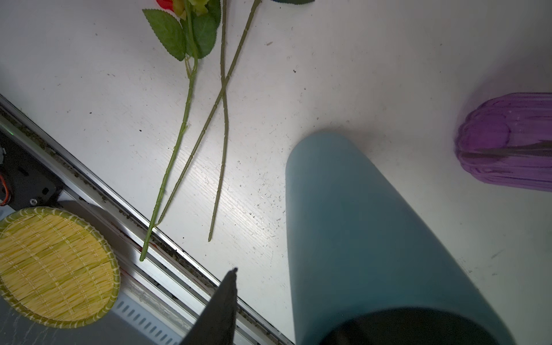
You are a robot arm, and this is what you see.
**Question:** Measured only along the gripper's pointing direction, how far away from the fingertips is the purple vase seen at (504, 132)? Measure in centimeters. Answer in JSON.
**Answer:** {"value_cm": 14.4}

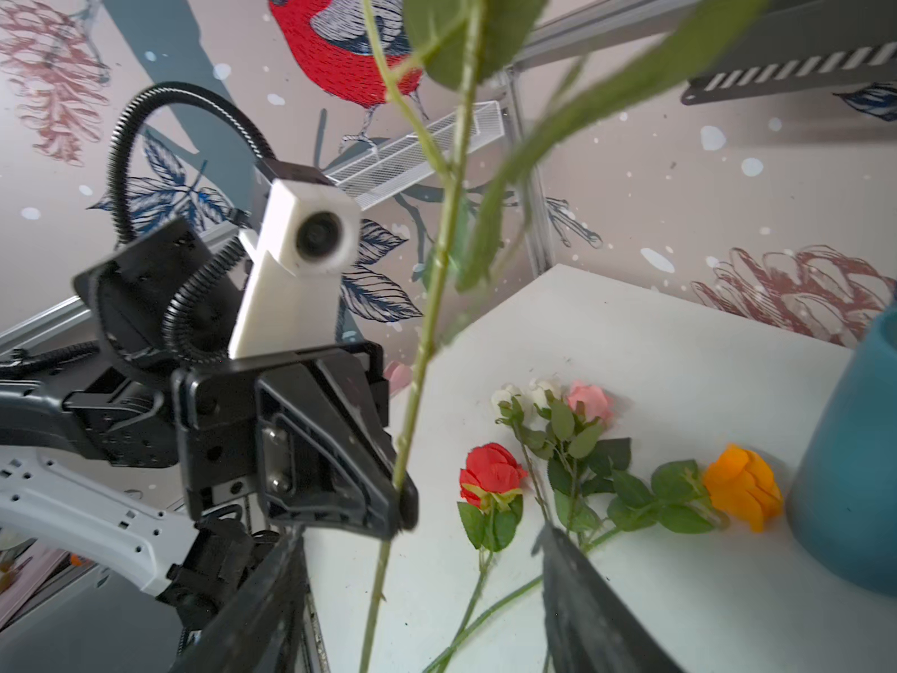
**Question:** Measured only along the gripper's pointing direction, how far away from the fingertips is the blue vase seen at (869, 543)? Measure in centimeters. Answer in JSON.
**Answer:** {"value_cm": 12.0}

